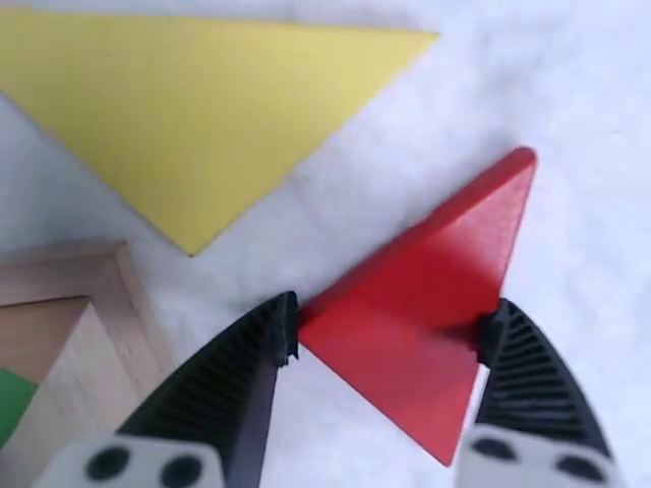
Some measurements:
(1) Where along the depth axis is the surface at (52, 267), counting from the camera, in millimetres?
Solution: 110 millimetres.
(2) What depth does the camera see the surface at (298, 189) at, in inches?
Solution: 4 inches.
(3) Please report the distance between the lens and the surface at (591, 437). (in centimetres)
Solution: 8 centimetres.
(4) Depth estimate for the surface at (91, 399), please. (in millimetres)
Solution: 134 millimetres.
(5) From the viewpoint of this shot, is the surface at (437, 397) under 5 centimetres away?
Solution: No.
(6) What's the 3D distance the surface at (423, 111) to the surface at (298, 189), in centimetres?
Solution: 3 centimetres.
